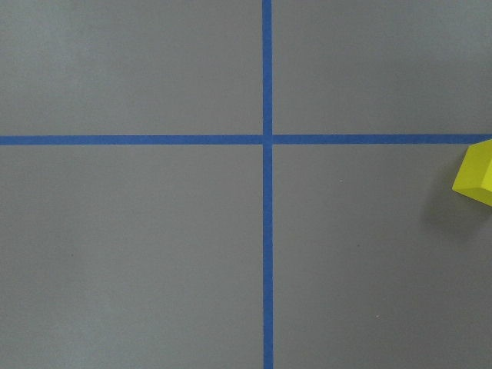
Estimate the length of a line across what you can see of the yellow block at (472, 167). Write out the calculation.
Actual size ≈ 5.3 cm
Opposite edges: (472, 144), (472, 198)
Size in pixels = 198 - 144 = 54 px
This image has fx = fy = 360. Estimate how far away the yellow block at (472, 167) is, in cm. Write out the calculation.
Depth = focal length · actual size / size in pixels = 360 · 5.3 / 54 = 35.3 cm
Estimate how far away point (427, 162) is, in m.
0.362
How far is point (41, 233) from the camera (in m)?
0.382
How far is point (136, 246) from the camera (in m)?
0.375
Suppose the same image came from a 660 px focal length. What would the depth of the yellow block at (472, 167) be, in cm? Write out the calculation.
Depth = focal length · actual size / size in pixels = 660 · 5.3 / 54 = 64.8 cm
